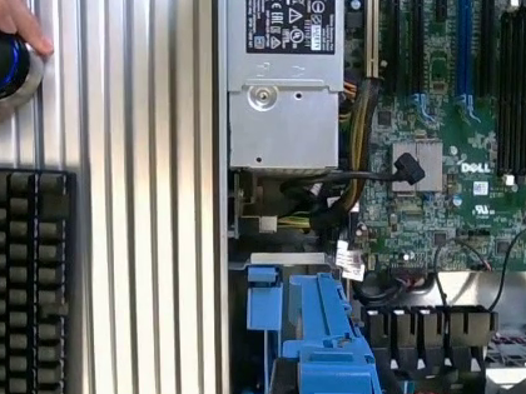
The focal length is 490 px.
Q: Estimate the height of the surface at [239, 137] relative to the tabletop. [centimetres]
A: roughly 16.8 centimeters
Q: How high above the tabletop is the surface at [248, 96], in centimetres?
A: roughly 16.7 centimeters
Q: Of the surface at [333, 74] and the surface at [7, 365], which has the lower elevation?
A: the surface at [7, 365]
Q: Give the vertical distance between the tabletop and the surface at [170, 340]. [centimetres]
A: roughly 0.0 centimeters
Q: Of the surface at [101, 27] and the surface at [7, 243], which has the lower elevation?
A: the surface at [101, 27]
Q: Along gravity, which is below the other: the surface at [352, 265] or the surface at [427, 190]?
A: the surface at [427, 190]
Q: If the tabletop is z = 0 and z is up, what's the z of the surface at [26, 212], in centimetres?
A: roughly 4.1 centimeters
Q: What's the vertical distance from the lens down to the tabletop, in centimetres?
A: roughly 45.8 centimeters
